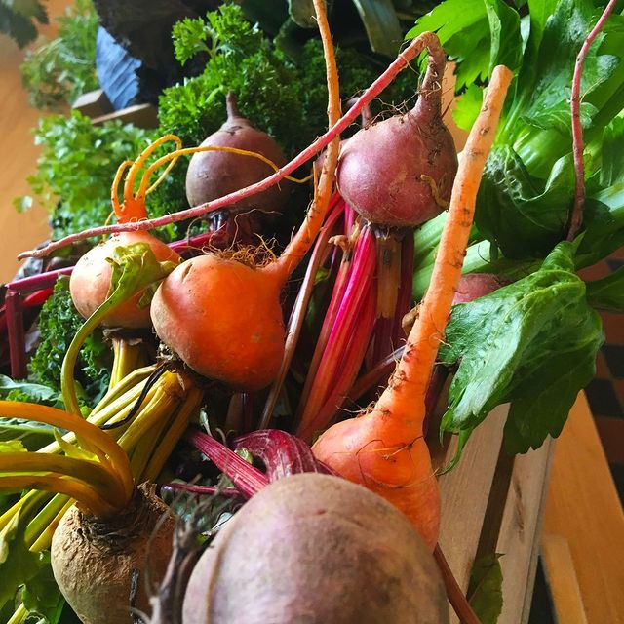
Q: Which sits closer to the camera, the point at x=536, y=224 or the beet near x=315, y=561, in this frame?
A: The beet near x=315, y=561 is closer.
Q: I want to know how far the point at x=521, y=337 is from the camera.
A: Somewhere near 347 mm.
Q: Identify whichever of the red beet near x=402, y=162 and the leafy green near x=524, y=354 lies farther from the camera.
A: That would be the red beet.
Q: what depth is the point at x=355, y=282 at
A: The depth is 453 mm.
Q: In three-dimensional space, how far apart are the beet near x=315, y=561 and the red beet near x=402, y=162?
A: That's roughly 221 mm.
